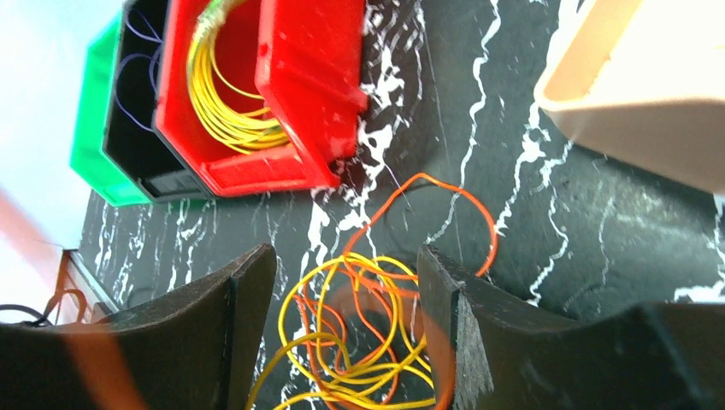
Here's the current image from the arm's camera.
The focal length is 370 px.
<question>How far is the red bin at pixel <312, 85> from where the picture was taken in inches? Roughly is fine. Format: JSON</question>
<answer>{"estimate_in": 7}</answer>
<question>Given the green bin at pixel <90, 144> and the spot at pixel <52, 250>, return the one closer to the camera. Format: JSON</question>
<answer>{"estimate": "green bin at pixel <90, 144>"}</answer>
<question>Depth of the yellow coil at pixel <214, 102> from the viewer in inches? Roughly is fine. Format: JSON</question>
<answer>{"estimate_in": 10}</answer>
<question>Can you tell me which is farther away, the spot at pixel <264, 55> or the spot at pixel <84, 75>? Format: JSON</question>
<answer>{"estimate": "spot at pixel <84, 75>"}</answer>
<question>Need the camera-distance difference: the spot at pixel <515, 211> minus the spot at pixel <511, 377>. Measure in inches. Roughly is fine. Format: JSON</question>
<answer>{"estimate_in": 4}</answer>
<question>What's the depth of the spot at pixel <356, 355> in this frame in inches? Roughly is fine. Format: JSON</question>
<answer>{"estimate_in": 8}</answer>
